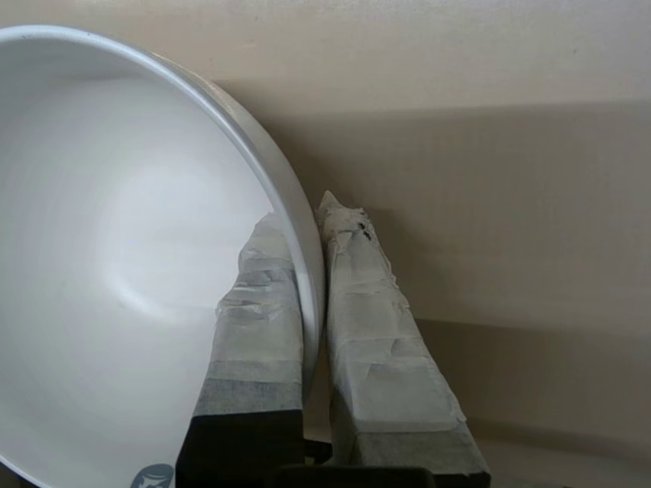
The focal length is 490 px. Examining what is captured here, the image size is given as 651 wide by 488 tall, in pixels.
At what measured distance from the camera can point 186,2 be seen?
0.141 metres

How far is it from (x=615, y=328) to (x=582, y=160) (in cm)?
4.8

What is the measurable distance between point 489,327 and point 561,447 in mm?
46

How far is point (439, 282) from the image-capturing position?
153 millimetres

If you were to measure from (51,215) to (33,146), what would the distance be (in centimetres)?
2.4

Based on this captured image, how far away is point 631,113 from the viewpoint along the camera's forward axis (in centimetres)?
12.9

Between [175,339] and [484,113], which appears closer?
[484,113]

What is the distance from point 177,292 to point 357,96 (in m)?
0.088

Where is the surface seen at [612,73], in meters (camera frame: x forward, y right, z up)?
(0.127, 0.069, 0.041)

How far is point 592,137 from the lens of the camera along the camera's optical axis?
5.20 inches

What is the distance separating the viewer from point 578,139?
0.133 meters

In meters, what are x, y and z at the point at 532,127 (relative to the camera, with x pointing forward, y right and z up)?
(0.134, 0.053, 0.030)

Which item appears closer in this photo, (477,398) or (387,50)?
(387,50)

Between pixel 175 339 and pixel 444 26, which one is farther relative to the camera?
pixel 175 339

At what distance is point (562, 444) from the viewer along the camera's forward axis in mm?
161

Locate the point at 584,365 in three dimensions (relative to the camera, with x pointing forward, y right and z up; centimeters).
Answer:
(15.1, 7.4, -3.5)

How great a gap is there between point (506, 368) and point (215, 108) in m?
0.117

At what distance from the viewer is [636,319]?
0.144 m

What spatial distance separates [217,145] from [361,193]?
4.6 centimetres

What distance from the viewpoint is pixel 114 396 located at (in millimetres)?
152

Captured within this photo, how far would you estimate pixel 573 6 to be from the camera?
0.124m
